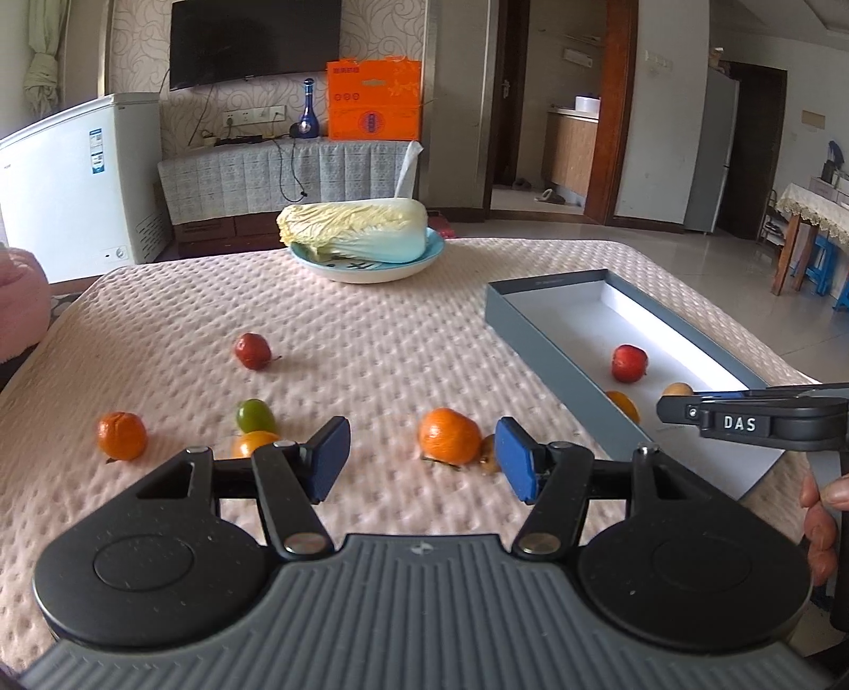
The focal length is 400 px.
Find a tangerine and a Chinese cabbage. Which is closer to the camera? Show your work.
Tangerine: at (449, 434), depth ≈ 23.6 cm
Chinese cabbage: at (353, 230), depth ≈ 47.2 cm
Comparison: 23.6 < 47.2
Closer: tangerine
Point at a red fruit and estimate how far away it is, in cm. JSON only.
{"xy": [252, 351], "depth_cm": 31.1}
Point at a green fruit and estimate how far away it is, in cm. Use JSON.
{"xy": [255, 415], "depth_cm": 25.0}
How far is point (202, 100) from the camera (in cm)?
161.3
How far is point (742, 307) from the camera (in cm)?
168.0
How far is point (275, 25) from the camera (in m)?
1.443
